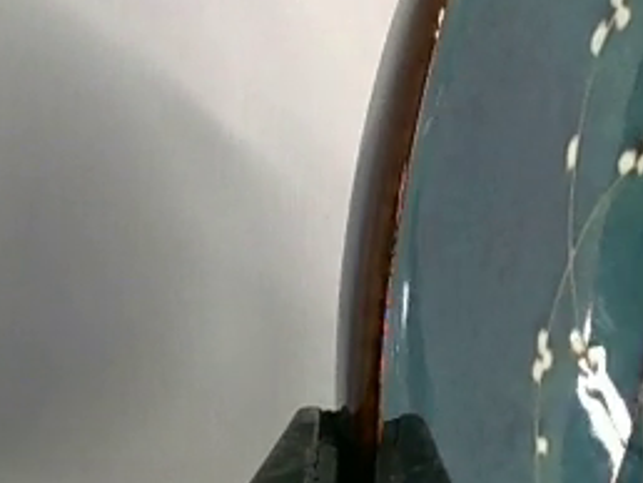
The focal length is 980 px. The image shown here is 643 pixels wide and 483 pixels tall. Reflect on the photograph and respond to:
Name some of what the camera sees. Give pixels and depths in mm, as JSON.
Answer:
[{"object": "plate", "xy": [537, 200], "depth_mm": 202}]

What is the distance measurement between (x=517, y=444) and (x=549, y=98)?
0.075 meters

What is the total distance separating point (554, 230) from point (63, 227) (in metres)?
0.148

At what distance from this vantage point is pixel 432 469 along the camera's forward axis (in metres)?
0.111

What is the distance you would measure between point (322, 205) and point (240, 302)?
0.082 metres

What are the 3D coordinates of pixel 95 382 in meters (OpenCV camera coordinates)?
(-0.066, 0.042, 0.293)

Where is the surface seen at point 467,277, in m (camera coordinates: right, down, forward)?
(0.027, 0.007, 0.179)

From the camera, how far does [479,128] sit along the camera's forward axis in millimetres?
172

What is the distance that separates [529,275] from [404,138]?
0.299 feet

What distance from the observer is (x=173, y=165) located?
1.118ft

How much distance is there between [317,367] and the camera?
40.5 centimetres

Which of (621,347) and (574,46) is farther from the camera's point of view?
(621,347)

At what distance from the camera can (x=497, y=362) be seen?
0.197 m

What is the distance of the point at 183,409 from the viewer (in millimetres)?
325

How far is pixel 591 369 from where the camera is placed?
241 mm

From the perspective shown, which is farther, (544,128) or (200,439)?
(200,439)

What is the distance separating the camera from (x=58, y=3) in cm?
30.4

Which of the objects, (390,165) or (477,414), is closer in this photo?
(390,165)
